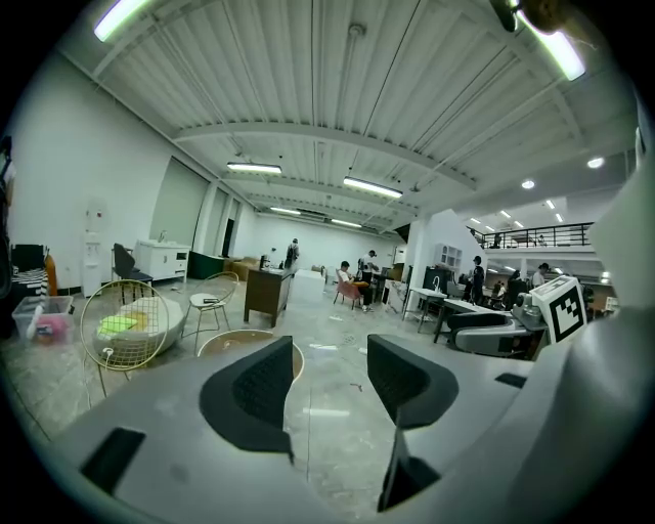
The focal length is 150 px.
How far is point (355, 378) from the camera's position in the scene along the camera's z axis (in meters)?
1.233

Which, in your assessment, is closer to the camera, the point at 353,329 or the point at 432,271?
the point at 353,329

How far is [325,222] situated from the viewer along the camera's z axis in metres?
4.788

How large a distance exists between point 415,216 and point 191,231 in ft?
19.021

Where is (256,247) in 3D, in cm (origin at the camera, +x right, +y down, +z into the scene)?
(-237.0, -53.3, 475.0)

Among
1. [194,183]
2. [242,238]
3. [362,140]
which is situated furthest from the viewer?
[242,238]

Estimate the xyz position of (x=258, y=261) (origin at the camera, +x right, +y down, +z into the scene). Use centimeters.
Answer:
(-209.5, -6.0, 434.7)

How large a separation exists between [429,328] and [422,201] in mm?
2878

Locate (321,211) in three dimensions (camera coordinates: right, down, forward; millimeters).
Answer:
(-228, -1622, 4653)

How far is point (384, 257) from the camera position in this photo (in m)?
4.956

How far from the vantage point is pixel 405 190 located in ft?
9.749

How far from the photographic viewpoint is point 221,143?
82.18 inches

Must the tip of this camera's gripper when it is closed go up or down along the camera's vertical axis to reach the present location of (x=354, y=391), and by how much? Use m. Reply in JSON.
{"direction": "down", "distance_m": 1.008}

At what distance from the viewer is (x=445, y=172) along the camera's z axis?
1.808 m

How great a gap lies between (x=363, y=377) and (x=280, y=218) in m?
4.702

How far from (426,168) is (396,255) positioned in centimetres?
342.3

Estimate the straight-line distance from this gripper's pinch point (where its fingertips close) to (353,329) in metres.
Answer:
2.502

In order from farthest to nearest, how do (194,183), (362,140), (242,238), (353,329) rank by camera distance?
(242,238) → (194,183) → (353,329) → (362,140)

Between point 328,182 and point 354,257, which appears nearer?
point 328,182

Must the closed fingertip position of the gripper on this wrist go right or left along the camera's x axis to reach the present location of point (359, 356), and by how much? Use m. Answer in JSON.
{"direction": "right", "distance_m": 0.343}

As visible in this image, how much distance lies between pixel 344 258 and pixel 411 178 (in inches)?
117.65

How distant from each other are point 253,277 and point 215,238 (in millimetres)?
3581

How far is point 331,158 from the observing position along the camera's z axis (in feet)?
7.974

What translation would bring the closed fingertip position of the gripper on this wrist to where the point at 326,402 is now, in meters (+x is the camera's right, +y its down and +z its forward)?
(-0.024, 0.970, 0.798)

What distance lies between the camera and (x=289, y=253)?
184.25 inches

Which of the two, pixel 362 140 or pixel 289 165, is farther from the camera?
pixel 289 165

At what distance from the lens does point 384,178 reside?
8.926 feet
